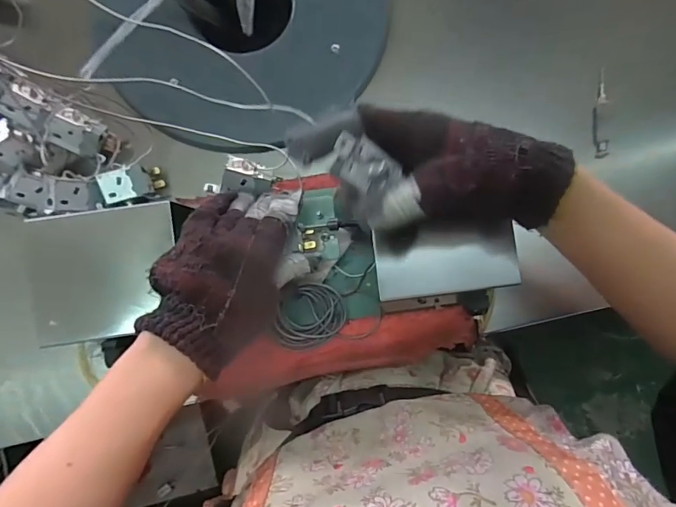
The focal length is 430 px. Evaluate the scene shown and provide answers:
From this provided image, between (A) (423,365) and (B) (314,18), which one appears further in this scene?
(B) (314,18)

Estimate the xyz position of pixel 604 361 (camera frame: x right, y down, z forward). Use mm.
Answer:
(788, 319, 1193)

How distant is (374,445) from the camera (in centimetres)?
30.1

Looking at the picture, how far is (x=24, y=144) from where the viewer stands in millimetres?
445

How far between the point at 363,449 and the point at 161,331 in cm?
16.4

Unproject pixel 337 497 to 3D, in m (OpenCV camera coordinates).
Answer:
(0.000, 0.134, 0.236)

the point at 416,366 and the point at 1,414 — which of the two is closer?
the point at 416,366

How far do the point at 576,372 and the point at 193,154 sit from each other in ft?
4.09

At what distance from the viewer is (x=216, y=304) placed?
0.32 meters

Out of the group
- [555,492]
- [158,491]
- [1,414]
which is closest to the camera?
[555,492]

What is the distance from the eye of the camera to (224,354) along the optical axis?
0.33 metres

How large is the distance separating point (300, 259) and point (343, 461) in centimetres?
16.9

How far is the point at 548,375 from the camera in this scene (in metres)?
1.32

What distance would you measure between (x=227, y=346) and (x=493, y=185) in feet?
0.72

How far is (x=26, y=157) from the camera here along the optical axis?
0.45 meters

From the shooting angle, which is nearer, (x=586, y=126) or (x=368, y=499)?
(x=368, y=499)

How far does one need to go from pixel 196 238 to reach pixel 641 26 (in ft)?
1.61

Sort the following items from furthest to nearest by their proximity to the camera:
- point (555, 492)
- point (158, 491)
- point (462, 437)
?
1. point (158, 491)
2. point (462, 437)
3. point (555, 492)

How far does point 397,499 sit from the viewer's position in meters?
0.22

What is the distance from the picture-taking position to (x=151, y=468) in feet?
4.04

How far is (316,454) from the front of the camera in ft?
1.01

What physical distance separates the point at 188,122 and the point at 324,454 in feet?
1.30

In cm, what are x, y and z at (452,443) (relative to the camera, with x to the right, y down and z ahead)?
(7.2, 11.9, 26.3)
